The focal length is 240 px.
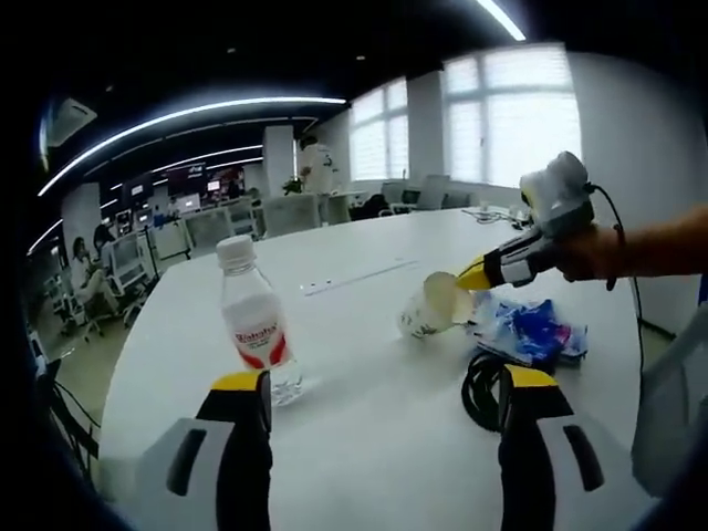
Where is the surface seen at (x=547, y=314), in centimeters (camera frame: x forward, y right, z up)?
(25.9, 23.5, -5.8)

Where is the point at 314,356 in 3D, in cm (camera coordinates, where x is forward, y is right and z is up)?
(29.1, -8.4, -11.2)

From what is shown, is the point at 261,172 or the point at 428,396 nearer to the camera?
the point at 428,396

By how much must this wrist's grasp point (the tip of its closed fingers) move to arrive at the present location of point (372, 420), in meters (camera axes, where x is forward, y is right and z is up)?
(0.076, -0.003, -0.097)

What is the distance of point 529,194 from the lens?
0.192 meters

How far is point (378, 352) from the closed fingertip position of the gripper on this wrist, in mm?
182

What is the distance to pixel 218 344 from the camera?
29.8 centimetres

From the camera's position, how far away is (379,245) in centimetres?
75.0

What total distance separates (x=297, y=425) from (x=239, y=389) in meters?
0.157

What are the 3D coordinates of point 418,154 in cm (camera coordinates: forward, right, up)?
(300.6, 58.2, 168.6)

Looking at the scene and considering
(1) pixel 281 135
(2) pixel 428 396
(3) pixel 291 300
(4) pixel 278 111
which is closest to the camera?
(2) pixel 428 396

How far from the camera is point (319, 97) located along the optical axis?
3.338 metres

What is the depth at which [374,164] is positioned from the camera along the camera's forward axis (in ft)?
12.799

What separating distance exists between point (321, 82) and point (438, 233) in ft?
13.526

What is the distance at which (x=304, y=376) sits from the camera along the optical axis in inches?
10.09

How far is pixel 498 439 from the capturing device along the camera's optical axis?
6.30 inches

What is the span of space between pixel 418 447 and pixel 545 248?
22.1 centimetres

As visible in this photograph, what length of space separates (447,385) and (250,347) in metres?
0.209

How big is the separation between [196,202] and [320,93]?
9.796ft

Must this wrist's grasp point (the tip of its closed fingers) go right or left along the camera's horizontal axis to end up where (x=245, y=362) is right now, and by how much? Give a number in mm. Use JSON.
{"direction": "left", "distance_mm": 118}

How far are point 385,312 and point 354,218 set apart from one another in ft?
8.184

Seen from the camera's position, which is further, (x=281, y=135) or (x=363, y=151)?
(x=281, y=135)

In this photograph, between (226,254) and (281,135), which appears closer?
(226,254)

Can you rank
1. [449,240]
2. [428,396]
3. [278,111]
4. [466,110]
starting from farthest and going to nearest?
[278,111]
[466,110]
[449,240]
[428,396]

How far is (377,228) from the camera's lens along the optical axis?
97.6cm

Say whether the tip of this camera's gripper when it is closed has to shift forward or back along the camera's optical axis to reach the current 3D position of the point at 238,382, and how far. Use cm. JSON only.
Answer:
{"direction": "back", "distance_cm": 4.3}

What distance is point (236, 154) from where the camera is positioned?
4.657 meters
